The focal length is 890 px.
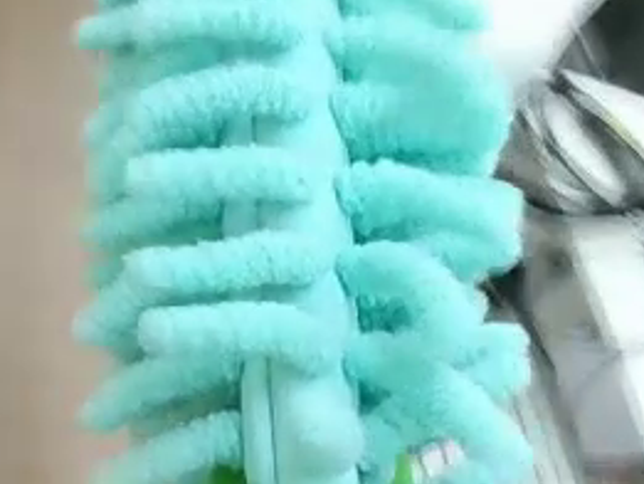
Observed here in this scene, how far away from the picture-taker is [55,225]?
0.66 metres

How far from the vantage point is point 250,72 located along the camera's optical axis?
110 mm

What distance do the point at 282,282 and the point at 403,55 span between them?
3.4 centimetres

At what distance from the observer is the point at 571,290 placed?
36.63 inches

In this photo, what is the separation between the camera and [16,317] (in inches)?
23.40

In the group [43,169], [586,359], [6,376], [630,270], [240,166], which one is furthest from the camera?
[630,270]

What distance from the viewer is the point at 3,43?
0.75 meters

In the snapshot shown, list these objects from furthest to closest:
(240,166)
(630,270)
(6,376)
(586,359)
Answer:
1. (630,270)
2. (586,359)
3. (6,376)
4. (240,166)

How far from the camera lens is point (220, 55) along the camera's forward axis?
0.376 ft

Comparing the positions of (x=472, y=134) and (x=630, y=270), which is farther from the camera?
(x=630, y=270)

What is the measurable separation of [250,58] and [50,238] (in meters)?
0.57

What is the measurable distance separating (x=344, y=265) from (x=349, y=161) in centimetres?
1.4

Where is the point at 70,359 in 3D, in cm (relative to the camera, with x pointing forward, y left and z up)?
(59.6, 17.4, -8.2)

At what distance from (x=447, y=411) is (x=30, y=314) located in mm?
541

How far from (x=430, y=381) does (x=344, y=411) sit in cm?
1.2

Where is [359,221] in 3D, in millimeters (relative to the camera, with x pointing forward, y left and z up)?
(114, -5, 3)

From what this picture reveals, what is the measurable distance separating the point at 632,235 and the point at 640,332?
0.524ft

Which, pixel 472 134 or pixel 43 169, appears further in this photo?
pixel 43 169

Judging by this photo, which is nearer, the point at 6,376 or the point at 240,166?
the point at 240,166

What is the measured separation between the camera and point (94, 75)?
2.577ft

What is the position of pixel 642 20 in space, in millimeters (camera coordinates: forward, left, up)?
(2814, -1087, 739)

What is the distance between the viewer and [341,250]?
11.1 centimetres

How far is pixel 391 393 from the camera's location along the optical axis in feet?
0.35
